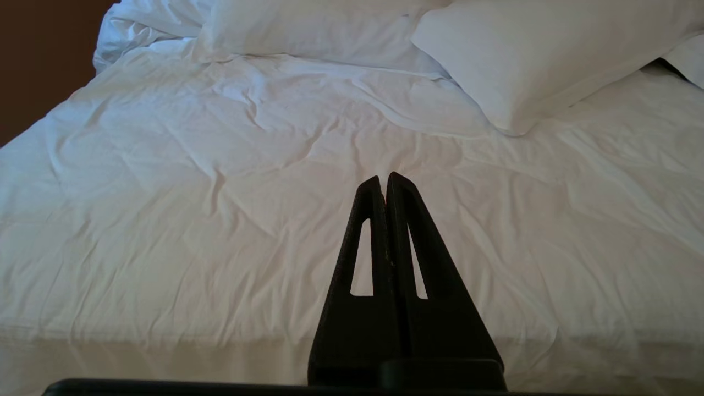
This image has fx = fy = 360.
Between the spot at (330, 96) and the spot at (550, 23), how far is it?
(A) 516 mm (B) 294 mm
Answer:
A
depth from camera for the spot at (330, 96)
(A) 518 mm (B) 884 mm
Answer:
B
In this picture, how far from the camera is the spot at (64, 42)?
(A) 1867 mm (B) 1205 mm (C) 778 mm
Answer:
A
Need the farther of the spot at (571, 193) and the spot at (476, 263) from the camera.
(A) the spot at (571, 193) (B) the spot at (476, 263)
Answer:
A
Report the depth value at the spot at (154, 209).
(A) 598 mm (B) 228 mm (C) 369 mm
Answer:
A
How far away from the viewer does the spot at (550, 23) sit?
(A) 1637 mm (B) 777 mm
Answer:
B
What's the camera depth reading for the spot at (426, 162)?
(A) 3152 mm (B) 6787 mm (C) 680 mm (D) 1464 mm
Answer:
C
